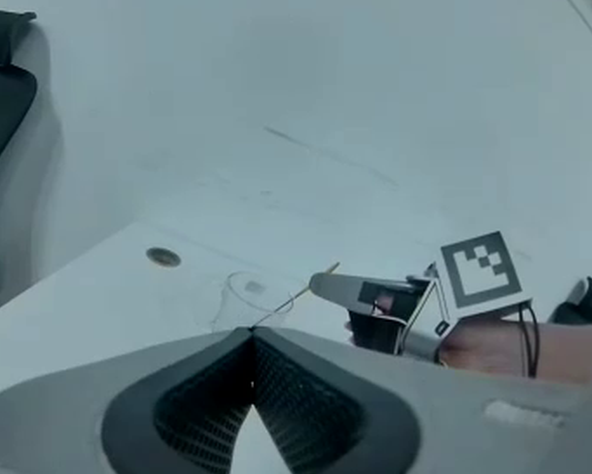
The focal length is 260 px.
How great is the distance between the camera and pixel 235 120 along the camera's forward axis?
523mm

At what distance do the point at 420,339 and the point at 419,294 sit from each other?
0.04 m

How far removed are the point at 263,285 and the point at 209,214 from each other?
0.974 feet

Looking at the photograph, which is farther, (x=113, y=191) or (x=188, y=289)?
(x=113, y=191)

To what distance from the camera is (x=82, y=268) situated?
12.39 inches

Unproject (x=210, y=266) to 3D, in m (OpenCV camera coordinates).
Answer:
(-0.174, 0.064, 0.523)

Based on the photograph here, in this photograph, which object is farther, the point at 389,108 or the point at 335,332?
the point at 389,108

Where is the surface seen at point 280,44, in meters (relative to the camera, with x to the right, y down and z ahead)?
(-0.024, -0.426, 0.487)

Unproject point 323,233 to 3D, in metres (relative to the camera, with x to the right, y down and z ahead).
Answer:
(0.067, -0.008, 0.636)

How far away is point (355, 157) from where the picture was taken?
0.59 m

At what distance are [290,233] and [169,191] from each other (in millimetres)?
301

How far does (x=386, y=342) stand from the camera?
0.25 metres

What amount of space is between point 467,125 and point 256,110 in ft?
1.87

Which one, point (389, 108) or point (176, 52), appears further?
point (389, 108)

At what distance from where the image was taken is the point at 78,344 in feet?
0.70

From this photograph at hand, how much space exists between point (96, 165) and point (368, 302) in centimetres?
63.2

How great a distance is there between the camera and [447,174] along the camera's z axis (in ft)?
2.13

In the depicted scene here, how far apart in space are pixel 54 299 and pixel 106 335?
0.09 metres

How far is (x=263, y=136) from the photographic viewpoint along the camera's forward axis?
544 mm

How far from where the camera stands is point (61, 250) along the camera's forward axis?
0.54m

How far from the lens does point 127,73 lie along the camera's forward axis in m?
0.44
